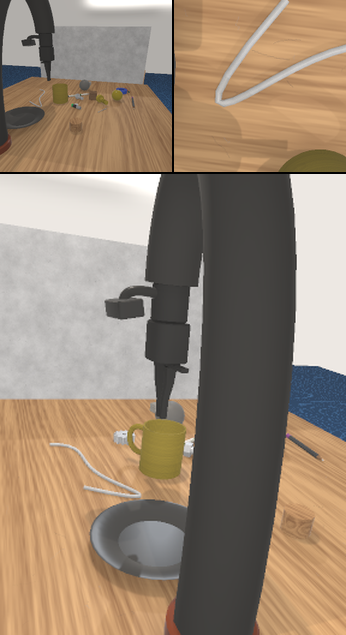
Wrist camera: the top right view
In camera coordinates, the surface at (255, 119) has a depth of 10.6 inches.
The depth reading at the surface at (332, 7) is 10.3 inches.
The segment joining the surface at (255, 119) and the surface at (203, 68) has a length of 2.2 inches.
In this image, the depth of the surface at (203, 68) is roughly 10.5 inches.
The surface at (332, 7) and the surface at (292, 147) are 4.2 inches apart.
